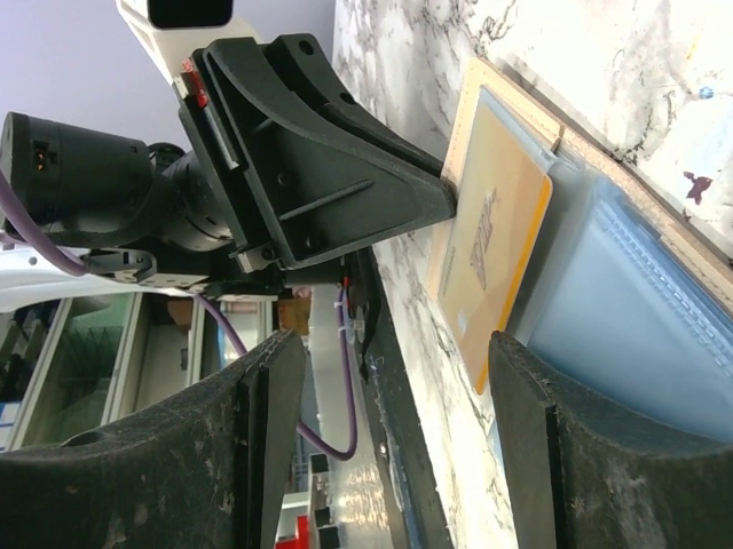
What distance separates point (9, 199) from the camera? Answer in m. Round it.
Depth: 0.23 metres.
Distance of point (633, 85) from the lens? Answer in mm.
Approximately 105 millimetres.
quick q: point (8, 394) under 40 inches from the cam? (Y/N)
N
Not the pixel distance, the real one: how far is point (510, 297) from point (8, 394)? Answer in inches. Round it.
I'd say 113 inches.
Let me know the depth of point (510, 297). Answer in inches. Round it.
Estimated at 6 inches.
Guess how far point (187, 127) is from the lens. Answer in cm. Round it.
The camera is 23 centimetres from point (187, 127).
